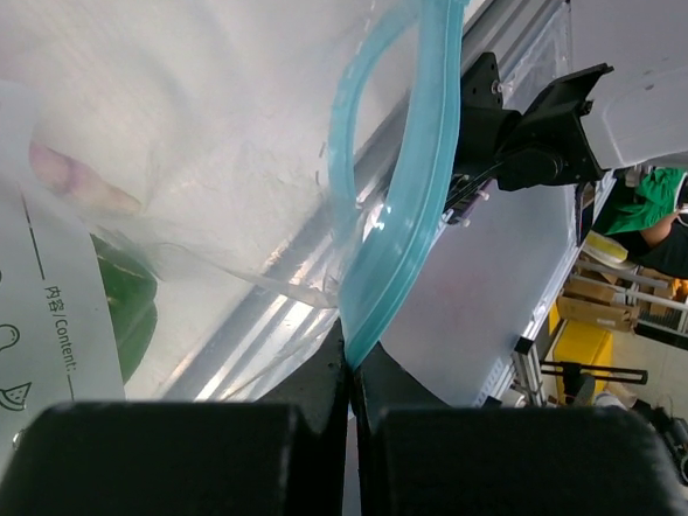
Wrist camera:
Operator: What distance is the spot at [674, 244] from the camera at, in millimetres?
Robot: 1467 millimetres
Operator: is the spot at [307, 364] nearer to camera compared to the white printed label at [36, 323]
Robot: yes
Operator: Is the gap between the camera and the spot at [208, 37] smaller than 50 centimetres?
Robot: yes
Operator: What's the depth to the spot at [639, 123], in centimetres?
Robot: 30.8 centimetres
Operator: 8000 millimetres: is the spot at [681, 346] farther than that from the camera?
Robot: no
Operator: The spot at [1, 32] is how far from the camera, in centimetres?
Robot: 18.8 centimetres
